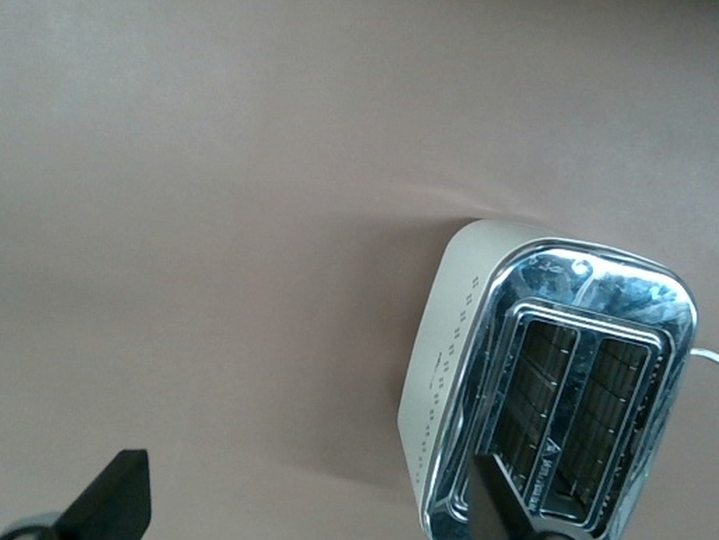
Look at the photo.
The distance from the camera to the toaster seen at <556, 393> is 0.375 metres.
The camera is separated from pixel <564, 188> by 0.529 metres.
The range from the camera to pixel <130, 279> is 0.525 metres.
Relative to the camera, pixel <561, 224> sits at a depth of 0.536 metres.
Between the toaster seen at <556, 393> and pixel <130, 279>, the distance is 0.397 metres.
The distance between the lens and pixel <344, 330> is 0.545 metres.
